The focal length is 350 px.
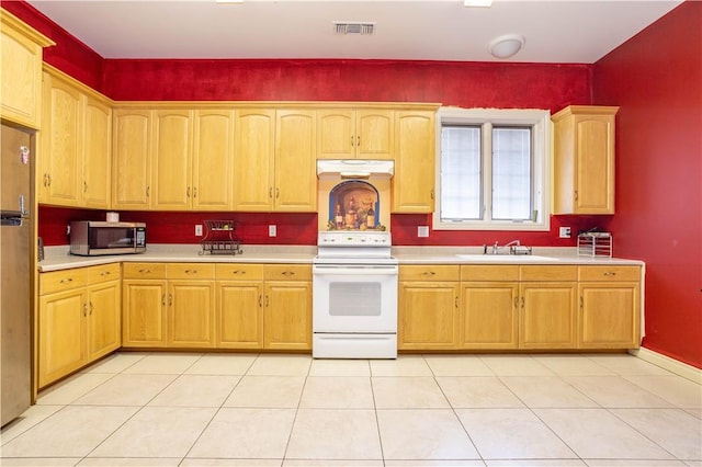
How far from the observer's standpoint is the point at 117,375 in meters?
2.77

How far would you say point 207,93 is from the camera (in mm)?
3832

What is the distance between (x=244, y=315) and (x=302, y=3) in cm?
274

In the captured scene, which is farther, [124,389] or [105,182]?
[105,182]

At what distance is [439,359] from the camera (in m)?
3.19

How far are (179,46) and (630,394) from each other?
494 centimetres

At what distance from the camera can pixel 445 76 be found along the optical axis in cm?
387

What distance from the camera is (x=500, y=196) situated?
158 inches

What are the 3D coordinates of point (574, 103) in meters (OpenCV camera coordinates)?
(2.49, -1.45, 3.92)

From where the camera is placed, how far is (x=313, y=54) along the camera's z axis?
3.70 metres

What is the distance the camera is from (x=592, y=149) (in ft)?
11.6

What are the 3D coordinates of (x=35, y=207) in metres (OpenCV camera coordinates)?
(-1.98, -0.16, 2.21)

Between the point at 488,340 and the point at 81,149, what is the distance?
4020mm

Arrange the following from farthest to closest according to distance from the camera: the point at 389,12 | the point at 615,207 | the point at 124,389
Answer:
the point at 615,207
the point at 389,12
the point at 124,389

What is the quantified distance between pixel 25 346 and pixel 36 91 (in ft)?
5.25

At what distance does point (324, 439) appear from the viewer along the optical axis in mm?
1958

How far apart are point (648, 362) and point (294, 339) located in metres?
3.17

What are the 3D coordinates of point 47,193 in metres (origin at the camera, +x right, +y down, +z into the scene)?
(-2.37, -0.31, 2.75)

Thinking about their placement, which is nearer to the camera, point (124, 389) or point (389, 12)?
point (124, 389)

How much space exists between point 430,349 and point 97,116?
377cm

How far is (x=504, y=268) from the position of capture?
3.22 m

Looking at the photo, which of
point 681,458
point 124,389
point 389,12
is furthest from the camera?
point 389,12

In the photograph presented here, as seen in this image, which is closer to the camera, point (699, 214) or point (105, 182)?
point (699, 214)
